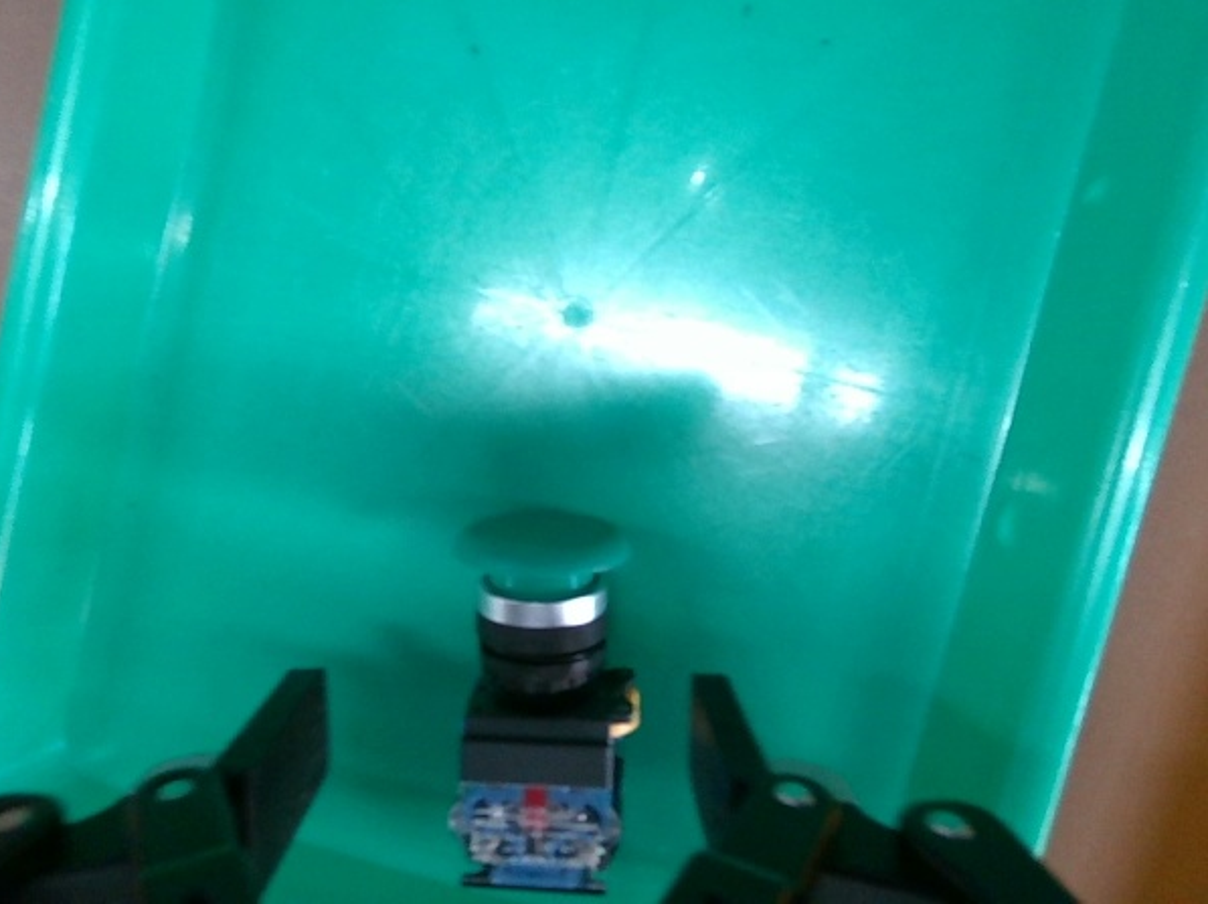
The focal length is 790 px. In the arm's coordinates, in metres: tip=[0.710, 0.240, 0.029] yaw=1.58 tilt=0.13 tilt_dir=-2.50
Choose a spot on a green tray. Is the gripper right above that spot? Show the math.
Green tray: pixel (778, 255)
Going straight down, the gripper lands at: (516, 702)
Gap right in the picture ≈ 0.061 m
Gap up in the picture ≈ 0.098 m
Picture right, in the arm's axes = (cos(yaw), sin(yaw)) = (cos(1.58), sin(1.58)) = (-0.009, 1.000)
Picture up, in the arm's axes = (-sin(yaw), cos(yaw)) = (-1.000, -0.009)
Move = gap right · picture right + gap up · picture up = 0.061 · (-0.009, 1.000) + 0.098 · (-1.000, -0.009) = (-0.099, 0.060) m
Goal = tip + move = (0.710, 0.240) + (-0.099, 0.060) = (0.611, 0.300) m
Length of the move = √((-0.099)² + 0.060²) = 0.116 m
Lined up (within 0.02 m)? 0.116 ≥ 0.02, so no
